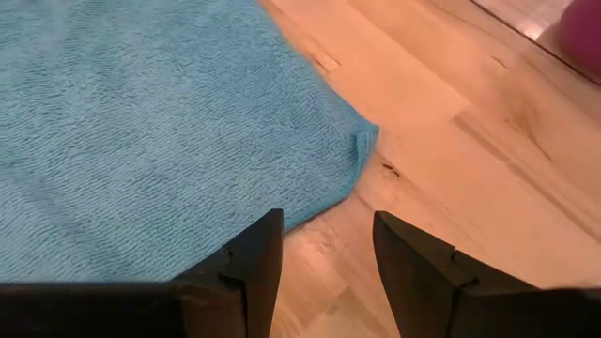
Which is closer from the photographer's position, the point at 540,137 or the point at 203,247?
the point at 203,247

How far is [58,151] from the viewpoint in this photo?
15.6 cm

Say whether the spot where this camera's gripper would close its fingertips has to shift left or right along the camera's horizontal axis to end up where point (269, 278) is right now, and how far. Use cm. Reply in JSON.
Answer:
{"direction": "left", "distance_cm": 1.9}

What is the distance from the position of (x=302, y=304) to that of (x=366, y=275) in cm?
3.2

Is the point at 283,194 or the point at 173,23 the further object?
the point at 173,23

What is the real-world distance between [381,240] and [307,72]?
0.125 metres

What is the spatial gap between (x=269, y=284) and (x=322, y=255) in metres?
0.062

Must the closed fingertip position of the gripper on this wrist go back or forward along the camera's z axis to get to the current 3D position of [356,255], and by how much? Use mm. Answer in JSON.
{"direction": "forward", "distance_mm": 33}

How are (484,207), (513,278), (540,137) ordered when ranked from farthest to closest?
(540,137), (484,207), (513,278)

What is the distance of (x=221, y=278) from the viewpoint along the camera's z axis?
0.201 ft

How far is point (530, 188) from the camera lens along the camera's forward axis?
0.163m

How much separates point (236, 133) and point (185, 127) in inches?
1.10

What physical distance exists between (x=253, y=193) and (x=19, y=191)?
0.112m

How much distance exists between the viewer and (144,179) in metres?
0.152

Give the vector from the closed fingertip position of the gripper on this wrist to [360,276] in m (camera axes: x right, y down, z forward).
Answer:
(0.017, 0.030, 0.029)

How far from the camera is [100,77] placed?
0.177 m

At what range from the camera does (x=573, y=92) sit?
0.634 feet

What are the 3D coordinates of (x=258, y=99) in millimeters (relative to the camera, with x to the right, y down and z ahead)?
(-24, -41, 178)

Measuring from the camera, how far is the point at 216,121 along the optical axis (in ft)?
0.555

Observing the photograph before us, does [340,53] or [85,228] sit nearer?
[85,228]

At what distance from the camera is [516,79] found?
0.642 ft

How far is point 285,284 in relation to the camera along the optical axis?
0.444ft

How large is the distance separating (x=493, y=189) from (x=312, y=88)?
11.4 centimetres

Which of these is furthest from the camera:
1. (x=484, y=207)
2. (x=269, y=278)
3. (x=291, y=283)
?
(x=484, y=207)

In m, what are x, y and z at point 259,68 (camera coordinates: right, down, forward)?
(-0.025, -0.062, 0.187)

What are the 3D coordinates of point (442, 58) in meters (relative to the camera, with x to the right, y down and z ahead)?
(0.094, -0.073, 0.200)

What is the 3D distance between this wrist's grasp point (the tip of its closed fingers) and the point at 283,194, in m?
0.048
